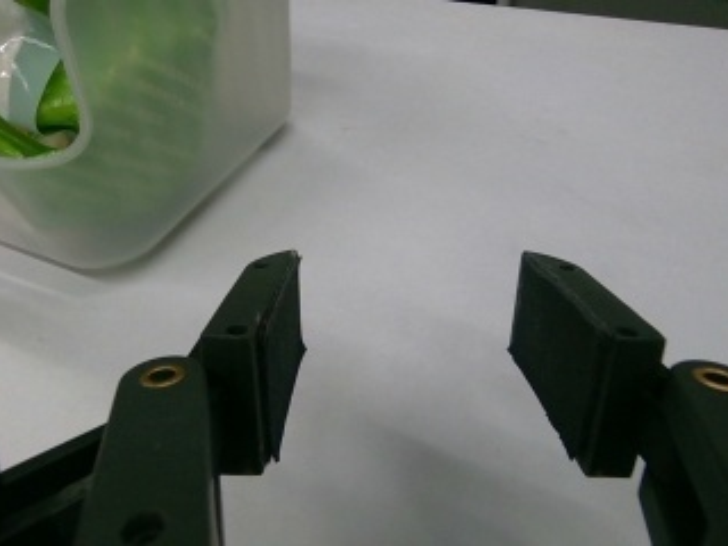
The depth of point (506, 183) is 20.6 cm.
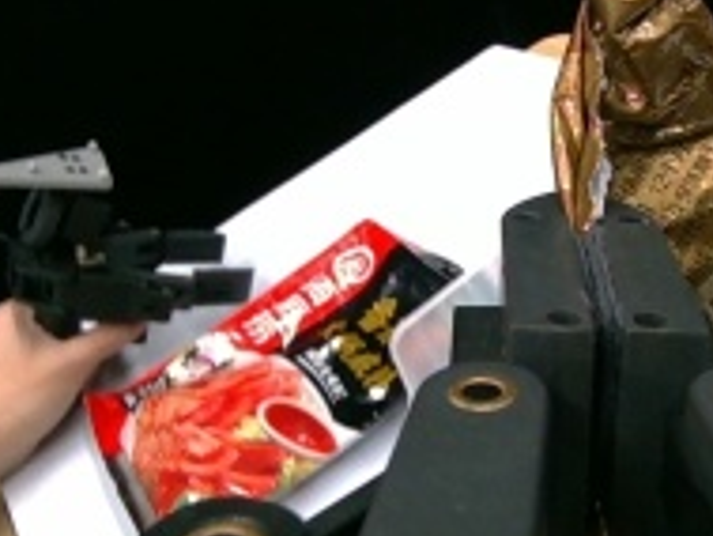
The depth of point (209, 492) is 40.9 cm.
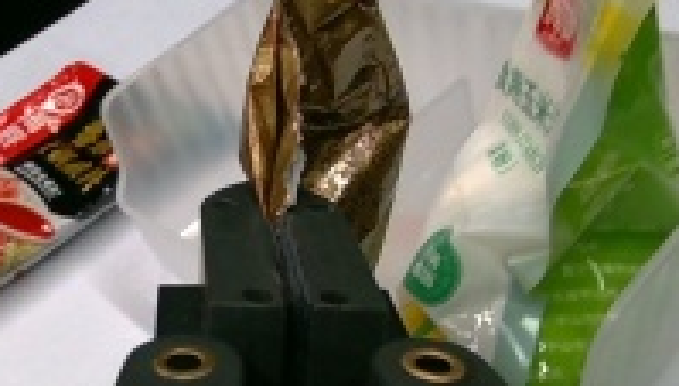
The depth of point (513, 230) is 20.5 cm.
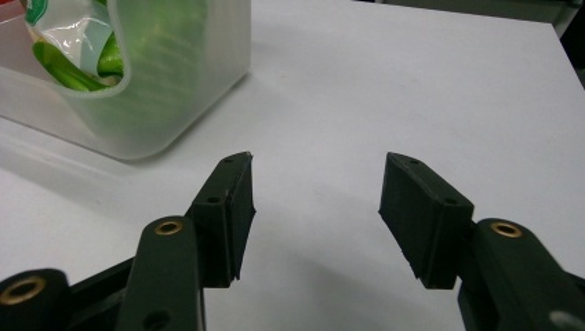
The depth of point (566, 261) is 12.9 cm.
